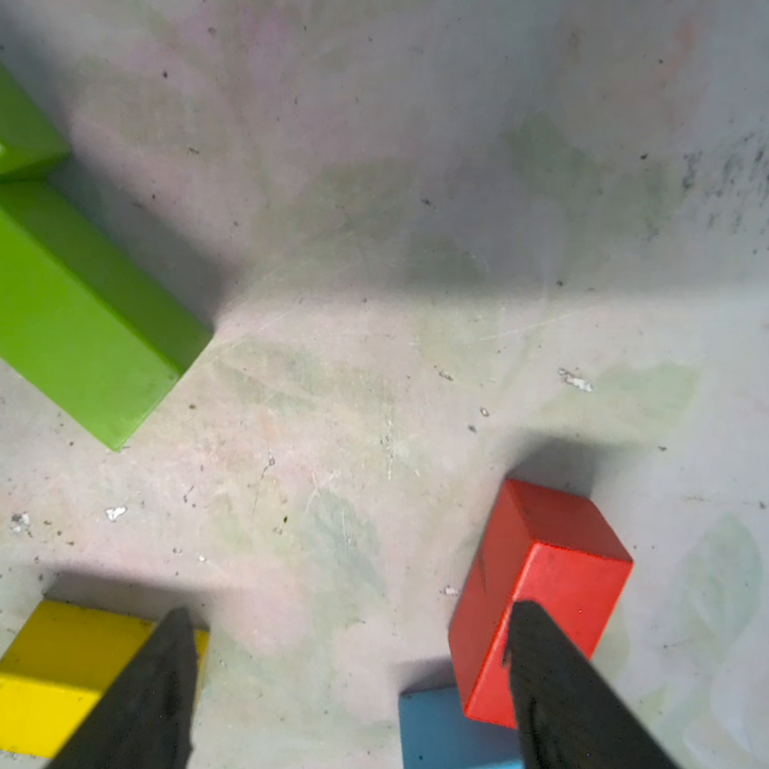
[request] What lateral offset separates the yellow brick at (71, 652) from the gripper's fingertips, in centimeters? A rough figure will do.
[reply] left by 8 cm
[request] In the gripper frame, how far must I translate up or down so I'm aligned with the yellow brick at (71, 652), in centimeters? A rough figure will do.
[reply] down by 8 cm
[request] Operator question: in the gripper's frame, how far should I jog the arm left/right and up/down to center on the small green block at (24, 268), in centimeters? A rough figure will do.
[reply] left by 7 cm / up by 4 cm
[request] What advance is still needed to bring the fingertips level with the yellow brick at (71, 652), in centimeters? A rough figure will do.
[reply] 4 cm
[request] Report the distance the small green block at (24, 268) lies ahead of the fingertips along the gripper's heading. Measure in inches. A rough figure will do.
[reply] 2 in
